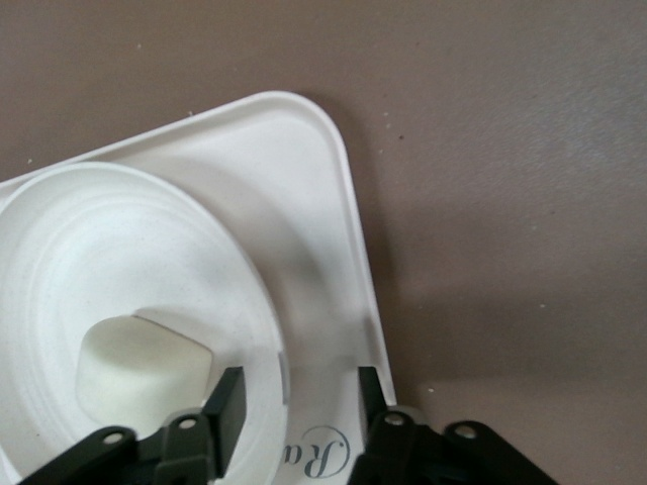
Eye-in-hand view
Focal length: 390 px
in this photo, which way does the bun seen at <143, 369> have to slide to end up at the tray seen at <304, 202>: right or left?
=> Right
Hey, in this wrist-cam shot, is the bun seen at <143, 369> down or up from the tray seen at <304, 202>?
=> Down
